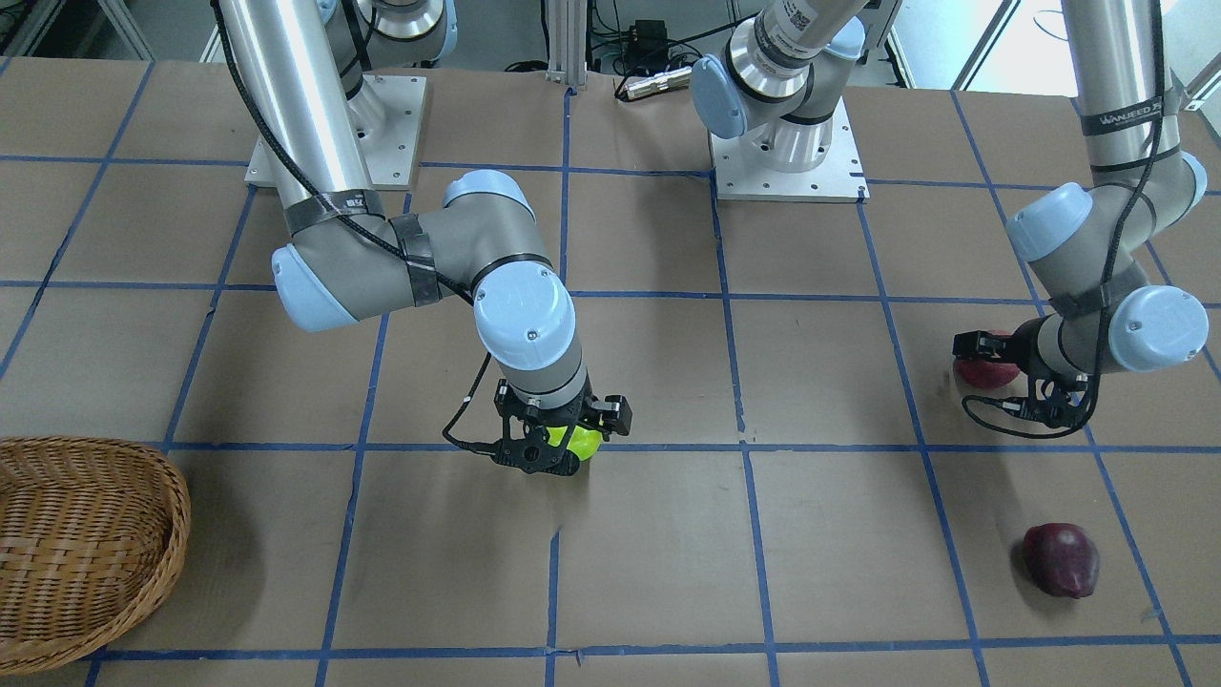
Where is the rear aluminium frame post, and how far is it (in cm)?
(567, 65), 116.0 cm
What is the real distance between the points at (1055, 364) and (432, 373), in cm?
74.5
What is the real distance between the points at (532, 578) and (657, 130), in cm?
76.0
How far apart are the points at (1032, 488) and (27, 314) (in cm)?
136.5
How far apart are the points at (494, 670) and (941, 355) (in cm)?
72.3
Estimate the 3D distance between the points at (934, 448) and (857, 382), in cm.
12.9
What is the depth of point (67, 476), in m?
0.773
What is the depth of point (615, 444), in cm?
85.8
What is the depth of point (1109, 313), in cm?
61.9
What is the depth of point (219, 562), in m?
0.767
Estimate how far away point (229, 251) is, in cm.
98.5
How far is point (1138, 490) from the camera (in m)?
0.859
